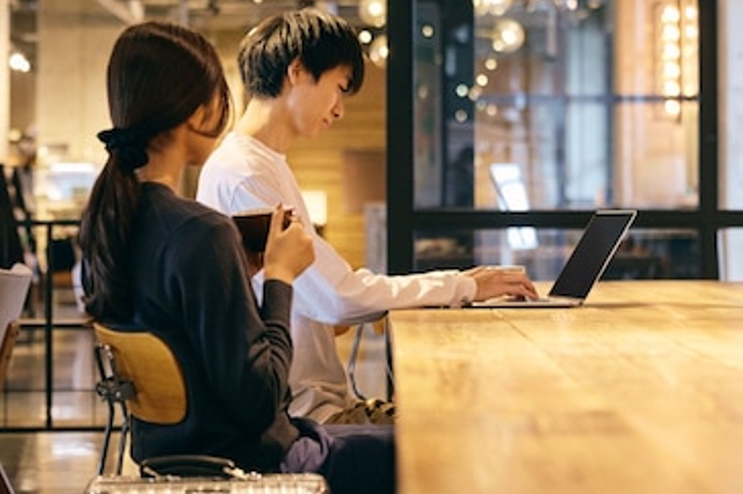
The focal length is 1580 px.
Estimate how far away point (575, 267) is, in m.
3.40
